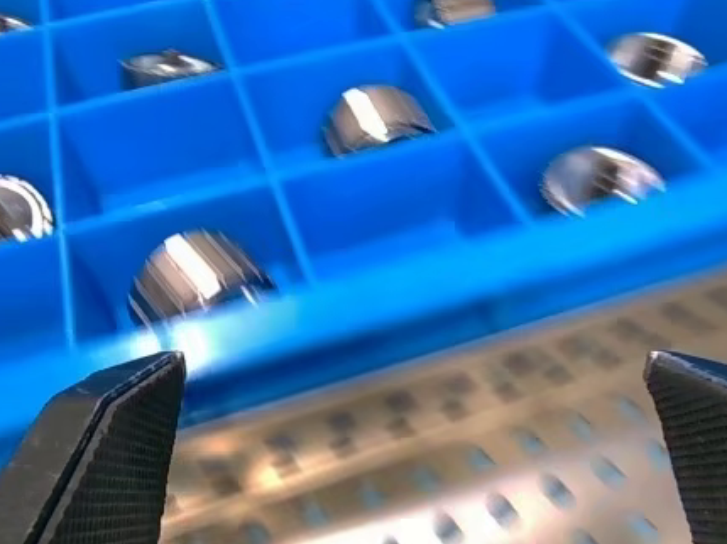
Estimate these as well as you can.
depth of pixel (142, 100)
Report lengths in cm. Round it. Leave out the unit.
20
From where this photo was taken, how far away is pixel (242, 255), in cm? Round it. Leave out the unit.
17
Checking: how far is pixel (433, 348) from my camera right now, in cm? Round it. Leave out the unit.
15
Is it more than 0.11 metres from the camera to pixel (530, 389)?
yes
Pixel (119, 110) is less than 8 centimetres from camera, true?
no
